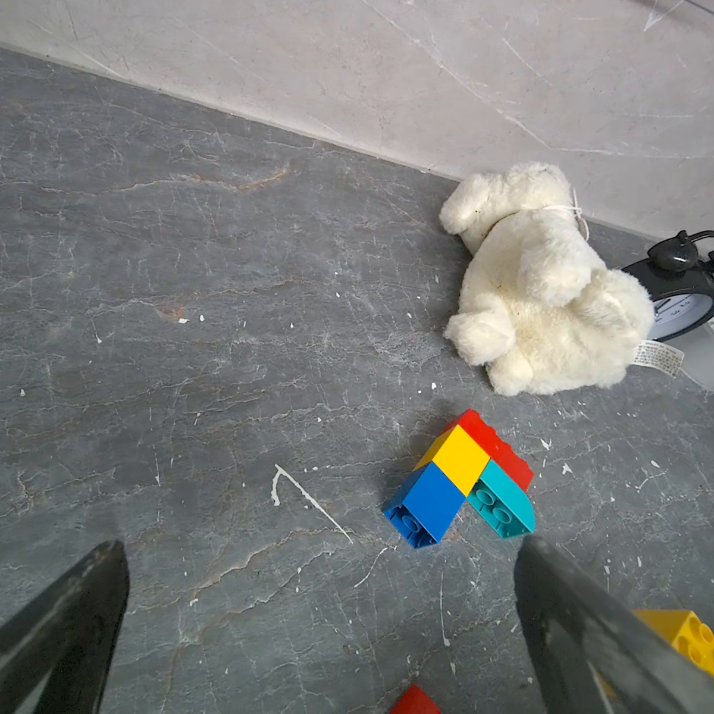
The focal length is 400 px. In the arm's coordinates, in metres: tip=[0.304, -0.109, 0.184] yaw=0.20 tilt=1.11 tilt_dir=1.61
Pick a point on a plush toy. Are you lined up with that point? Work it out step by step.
Plush toy: at (554, 321)
Spot straight below the gripper: (234, 611)
Gap right in the image ≈ 0.235 m
Gap up in the image ≈ 0.191 m
Image right, in the arm's axes = (cos(yaw), sin(yaw)) = (cos(0.20), sin(0.20)) = (0.980, 0.199)
Image up, in the arm's axes = (-sin(yaw), cos(yaw)) = (-0.199, 0.980)
Move = gap right * image right + gap up * image up = 0.235 * (0.980, 0.199) + 0.191 * (-0.199, 0.980) = (0.192, 0.234) m
New position = tip + move = (0.304, -0.109) + (0.192, 0.234) = (0.496, 0.125) m
Distance to move = sqrt(0.192^2 + 0.234^2) = 0.303 m
Lined up (within 0.02 m)? 0.303 >= 0.02, so no
